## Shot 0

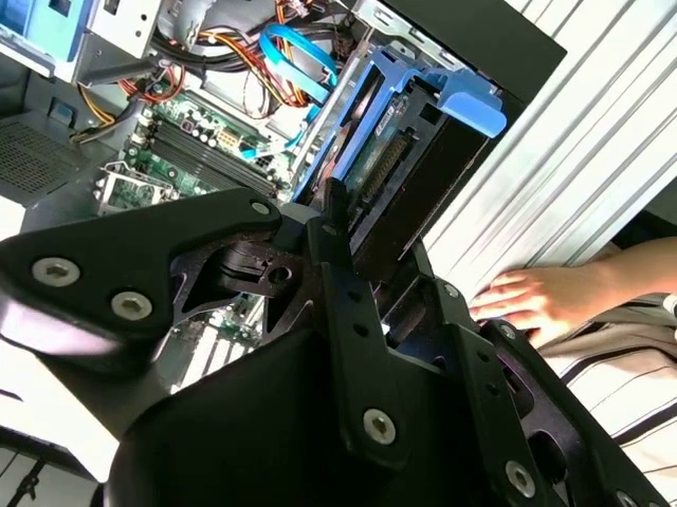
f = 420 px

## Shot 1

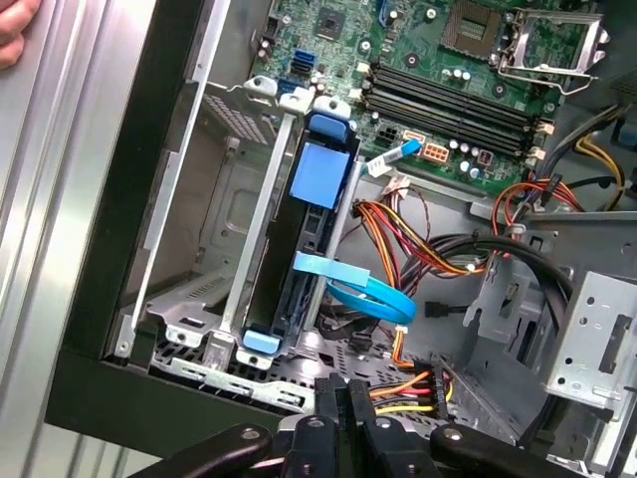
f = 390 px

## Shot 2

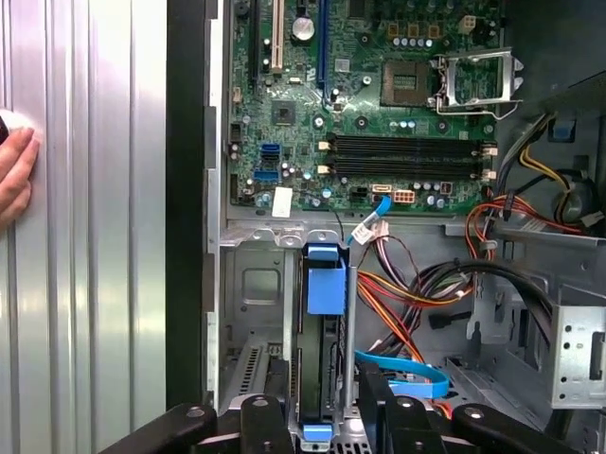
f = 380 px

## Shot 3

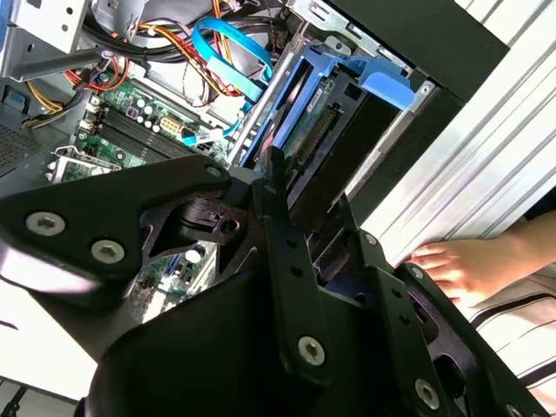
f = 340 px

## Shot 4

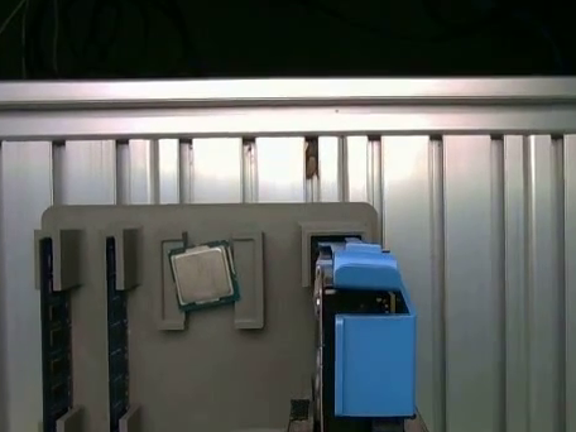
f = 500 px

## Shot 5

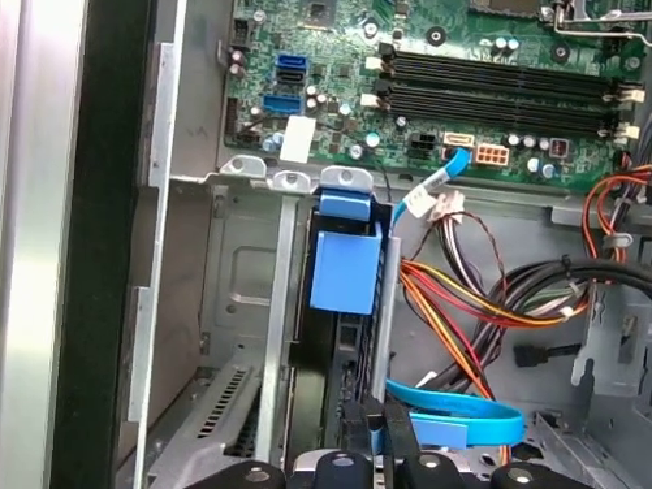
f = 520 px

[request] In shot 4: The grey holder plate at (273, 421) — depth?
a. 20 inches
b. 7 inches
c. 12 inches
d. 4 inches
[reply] c.
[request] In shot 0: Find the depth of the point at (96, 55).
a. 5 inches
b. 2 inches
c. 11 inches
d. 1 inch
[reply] c.
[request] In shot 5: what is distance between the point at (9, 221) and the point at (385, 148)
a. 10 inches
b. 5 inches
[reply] a.
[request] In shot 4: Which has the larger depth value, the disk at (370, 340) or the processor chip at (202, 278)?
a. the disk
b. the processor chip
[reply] b.
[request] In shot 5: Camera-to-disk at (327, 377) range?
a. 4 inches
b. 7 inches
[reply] b.
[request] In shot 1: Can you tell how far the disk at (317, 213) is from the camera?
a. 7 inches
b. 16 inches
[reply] a.
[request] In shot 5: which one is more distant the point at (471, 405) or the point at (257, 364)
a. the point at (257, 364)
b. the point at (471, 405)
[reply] a.
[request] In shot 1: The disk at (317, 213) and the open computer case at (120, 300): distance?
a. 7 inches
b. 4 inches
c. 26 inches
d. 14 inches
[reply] b.
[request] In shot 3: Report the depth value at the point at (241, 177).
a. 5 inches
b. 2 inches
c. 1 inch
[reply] a.
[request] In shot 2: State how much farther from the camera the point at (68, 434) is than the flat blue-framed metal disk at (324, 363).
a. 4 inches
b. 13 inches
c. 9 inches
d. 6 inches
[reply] d.
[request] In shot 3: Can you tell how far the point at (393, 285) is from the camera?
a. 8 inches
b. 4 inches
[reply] b.
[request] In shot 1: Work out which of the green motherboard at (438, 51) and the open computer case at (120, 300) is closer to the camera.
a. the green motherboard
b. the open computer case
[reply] b.
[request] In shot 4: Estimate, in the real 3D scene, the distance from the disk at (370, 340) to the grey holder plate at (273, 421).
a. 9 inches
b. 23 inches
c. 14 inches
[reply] a.
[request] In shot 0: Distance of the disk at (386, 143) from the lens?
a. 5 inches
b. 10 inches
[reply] a.
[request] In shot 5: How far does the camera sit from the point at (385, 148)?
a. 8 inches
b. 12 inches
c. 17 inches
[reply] b.
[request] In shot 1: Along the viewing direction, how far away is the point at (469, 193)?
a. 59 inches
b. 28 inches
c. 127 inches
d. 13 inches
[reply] d.
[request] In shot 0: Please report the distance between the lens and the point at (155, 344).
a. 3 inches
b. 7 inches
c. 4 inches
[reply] a.
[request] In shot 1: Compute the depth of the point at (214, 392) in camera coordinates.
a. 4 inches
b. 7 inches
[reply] b.
